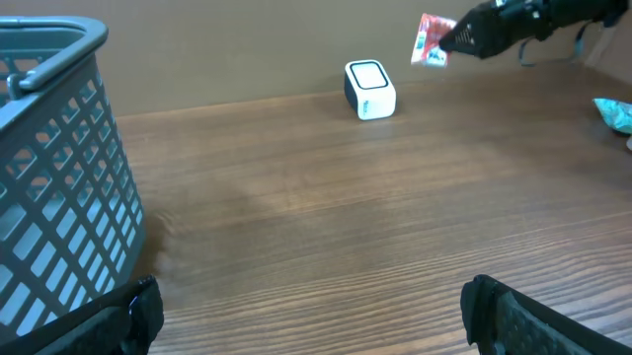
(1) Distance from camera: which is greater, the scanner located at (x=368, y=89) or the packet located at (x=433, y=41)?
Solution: I think the scanner.
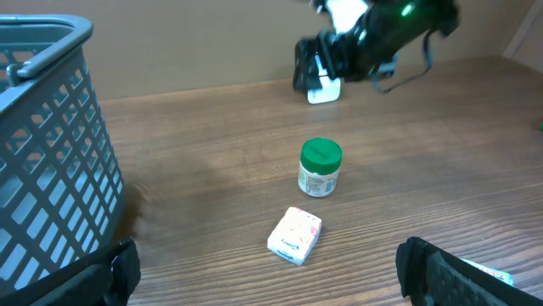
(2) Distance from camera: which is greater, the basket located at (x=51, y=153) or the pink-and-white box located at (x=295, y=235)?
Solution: I think the pink-and-white box.
